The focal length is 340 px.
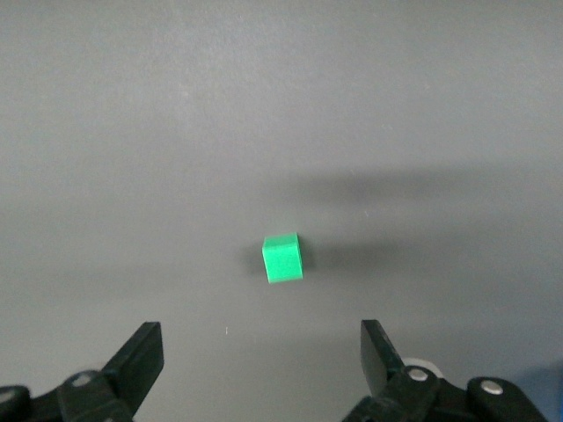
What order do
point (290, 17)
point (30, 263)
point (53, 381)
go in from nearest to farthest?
point (290, 17), point (30, 263), point (53, 381)

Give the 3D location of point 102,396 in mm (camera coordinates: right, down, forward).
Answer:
(-51, 51, 95)

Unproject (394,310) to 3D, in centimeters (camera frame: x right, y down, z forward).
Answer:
(12.5, 10.9, 38.5)

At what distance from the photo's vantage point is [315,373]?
0.411 metres

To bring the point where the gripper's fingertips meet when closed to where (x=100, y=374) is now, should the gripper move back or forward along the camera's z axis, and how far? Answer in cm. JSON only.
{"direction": "back", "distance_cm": 5.4}

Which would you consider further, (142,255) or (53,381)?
(53,381)

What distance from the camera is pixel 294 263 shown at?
1.115 ft

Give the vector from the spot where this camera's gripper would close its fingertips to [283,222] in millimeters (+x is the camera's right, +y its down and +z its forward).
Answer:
(10, -54, 197)

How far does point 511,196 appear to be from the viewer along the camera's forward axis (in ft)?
1.130

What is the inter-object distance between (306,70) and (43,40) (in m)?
0.250

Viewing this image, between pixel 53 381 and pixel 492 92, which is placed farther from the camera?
pixel 53 381

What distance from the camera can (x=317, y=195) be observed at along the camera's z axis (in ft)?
1.156

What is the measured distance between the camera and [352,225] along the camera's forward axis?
360 millimetres

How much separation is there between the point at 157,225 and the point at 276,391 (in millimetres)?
250

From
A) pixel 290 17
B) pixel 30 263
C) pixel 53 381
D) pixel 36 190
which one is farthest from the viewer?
pixel 53 381

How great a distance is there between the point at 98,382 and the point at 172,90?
287 millimetres

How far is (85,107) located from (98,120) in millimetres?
17

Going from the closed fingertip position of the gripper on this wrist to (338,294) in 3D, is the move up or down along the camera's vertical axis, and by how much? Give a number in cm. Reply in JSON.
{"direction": "down", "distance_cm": 2.8}

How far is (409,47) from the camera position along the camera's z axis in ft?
1.019

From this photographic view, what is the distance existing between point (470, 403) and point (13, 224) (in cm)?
44.9

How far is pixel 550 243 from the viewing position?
356 mm

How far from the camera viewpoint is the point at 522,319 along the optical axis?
15.03 inches

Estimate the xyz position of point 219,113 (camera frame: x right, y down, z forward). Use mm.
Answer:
(-63, -99, 333)

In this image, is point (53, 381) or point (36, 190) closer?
point (36, 190)

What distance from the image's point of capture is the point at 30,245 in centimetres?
37.9

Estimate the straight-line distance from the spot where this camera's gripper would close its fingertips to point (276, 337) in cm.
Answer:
24.9

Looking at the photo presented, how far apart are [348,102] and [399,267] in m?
0.183
